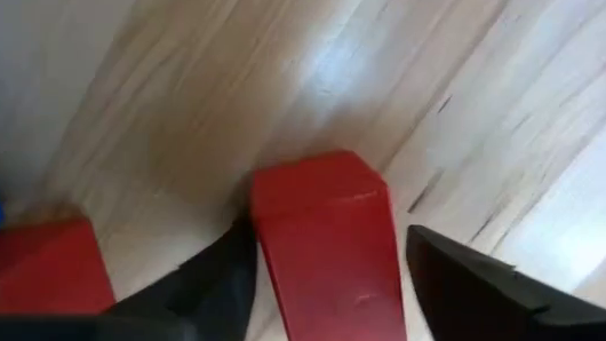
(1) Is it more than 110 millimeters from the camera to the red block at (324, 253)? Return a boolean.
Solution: False
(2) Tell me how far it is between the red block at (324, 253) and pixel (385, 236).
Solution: 14 millimeters.
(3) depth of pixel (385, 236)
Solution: 81 millimeters.
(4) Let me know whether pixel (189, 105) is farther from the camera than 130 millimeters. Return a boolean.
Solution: False
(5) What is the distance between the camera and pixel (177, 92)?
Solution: 88 millimeters.
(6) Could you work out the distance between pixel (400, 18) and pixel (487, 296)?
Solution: 67 millimeters.
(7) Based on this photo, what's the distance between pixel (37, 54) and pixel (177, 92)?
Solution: 29 millimeters.
